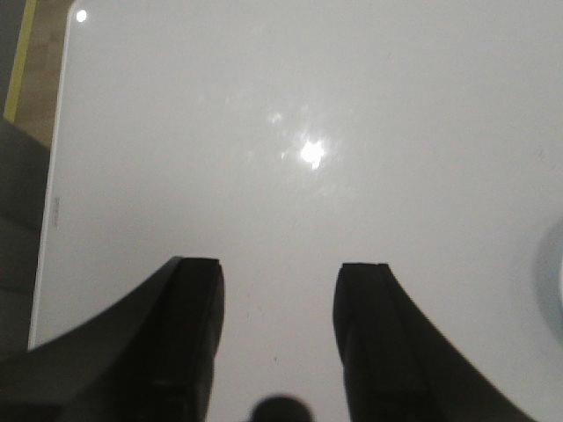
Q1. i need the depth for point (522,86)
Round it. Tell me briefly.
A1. Point (522,86) sits 19 in from the camera.

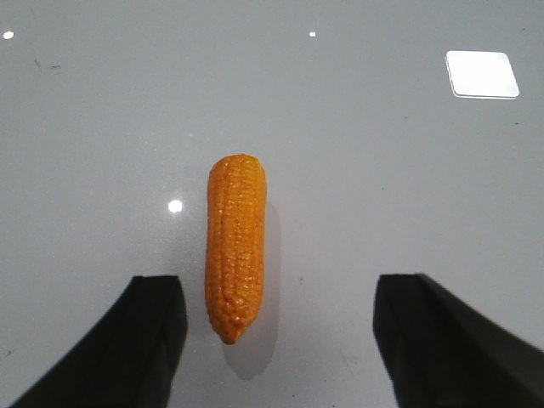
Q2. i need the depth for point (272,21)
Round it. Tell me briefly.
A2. Point (272,21) sits 19 in from the camera.

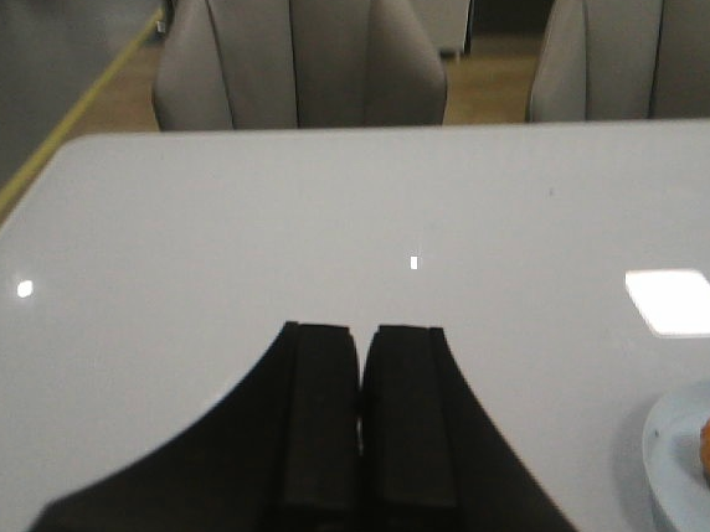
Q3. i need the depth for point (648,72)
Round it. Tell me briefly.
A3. Point (648,72) sits 39 in from the camera.

